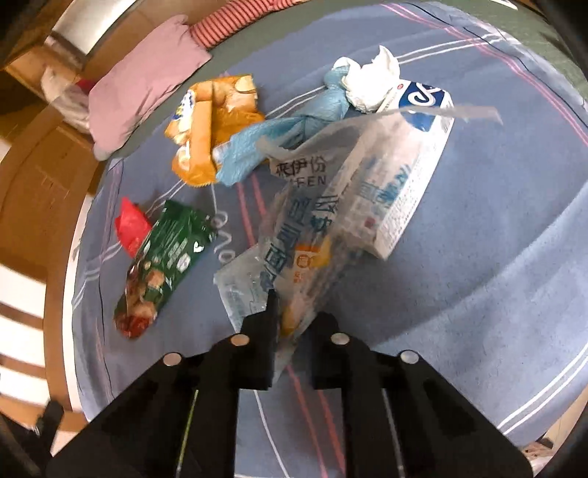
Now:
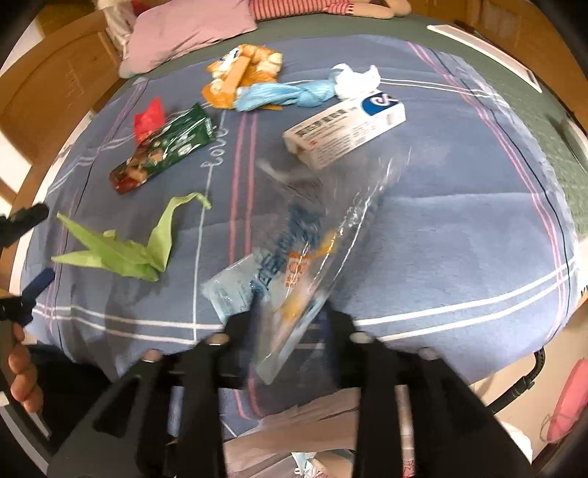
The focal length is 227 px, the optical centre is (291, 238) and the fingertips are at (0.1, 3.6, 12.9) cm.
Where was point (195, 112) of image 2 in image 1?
[173, 212]
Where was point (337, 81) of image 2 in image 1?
[348, 85]
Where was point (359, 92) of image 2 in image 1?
[386, 93]
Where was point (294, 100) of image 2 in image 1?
[299, 138]
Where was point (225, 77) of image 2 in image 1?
[190, 138]
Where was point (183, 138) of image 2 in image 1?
[175, 247]
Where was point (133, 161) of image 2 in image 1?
[131, 295]
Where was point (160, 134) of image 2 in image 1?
[144, 254]
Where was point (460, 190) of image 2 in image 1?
[554, 211]
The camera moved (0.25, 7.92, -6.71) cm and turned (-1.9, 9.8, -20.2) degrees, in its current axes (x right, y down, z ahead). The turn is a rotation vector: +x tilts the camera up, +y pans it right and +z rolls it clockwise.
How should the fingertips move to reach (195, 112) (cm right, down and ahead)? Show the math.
Match in image 1: (173, 212)
Lens distortion: too large to triangulate
Estimated depth ≈ 20.9 cm
Right of the camera ≈ -10.7 cm
Down from the camera ≈ -14.1 cm
Offset = (right, down, depth) - fingertips = (-10.7, -14.1, 20.9) - (0.1, 3.6, 12.9) = (-10.8, -17.7, 8.0) cm
Would closing now pinch that exact spot? no
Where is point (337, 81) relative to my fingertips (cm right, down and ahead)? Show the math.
Match in image 1: (348, 85)
Lens distortion: too large to triangulate
Estimated depth ≈ 21.0 cm
Right of the camera ≈ 5.4 cm
Down from the camera ≈ -18.1 cm
Offset = (right, down, depth) - fingertips = (5.4, -18.1, 21.0) - (0.1, 3.6, 12.9) = (5.3, -21.7, 8.1) cm
Would closing now pinch that exact spot? no
